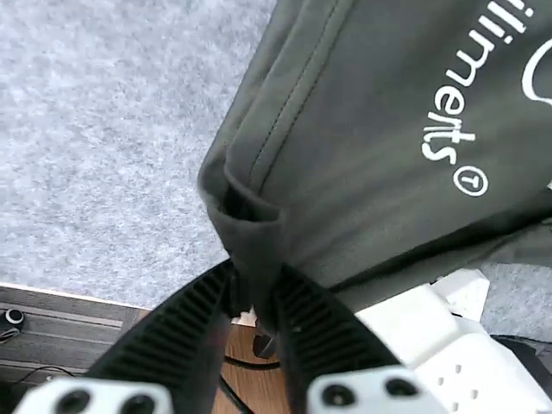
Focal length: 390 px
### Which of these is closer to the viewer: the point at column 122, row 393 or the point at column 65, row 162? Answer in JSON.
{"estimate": "point at column 122, row 393"}

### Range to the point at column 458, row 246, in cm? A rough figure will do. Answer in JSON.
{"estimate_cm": 19}

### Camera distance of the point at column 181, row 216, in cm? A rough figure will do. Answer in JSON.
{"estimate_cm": 18}

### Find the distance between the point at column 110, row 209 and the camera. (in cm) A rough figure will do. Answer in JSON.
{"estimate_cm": 17}

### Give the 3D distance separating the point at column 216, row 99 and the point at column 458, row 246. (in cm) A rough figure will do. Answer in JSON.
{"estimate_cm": 13}

